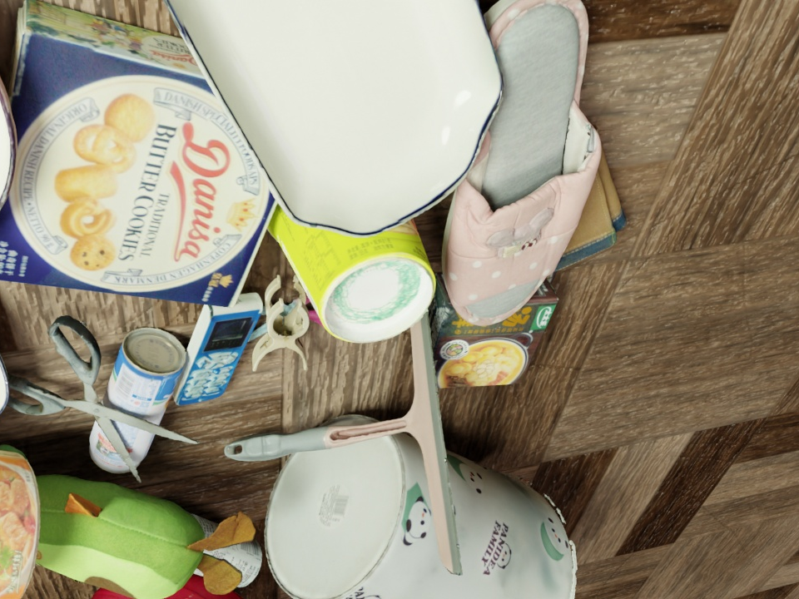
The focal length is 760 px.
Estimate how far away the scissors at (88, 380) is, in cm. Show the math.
Opposite edges: (62, 315), (192, 443)
True size parallel to the image plane ~ 14.7 cm
Apparent size = sqrt((192 - 62)**2 + (443 - 315)**2) = 182 px
Distance from the camera = focal length * true size / apparent size = 760 * 14.7 / 182 = 61.4 cm
